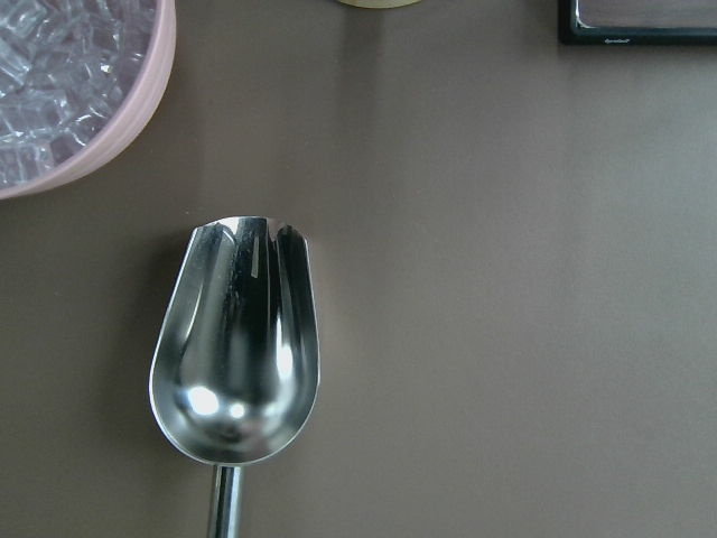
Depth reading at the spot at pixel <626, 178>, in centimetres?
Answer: Estimated at 34.3 cm.
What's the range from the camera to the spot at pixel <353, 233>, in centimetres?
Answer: The camera is 33.9 cm from the spot at pixel <353, 233>.
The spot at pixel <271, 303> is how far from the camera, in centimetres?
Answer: Roughly 31.9 cm from the viewpoint.
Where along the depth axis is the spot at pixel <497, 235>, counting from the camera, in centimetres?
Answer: About 34.2 cm.
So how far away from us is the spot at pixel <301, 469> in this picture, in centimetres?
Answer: I'd say 34.3 cm.
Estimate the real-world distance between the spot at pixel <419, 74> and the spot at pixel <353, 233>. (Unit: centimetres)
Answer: Estimated: 11.2 cm.
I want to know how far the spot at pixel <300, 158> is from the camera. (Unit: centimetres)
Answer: Roughly 33.7 cm from the viewpoint.
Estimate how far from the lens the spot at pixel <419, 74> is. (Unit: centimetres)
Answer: It's about 33.7 cm away.
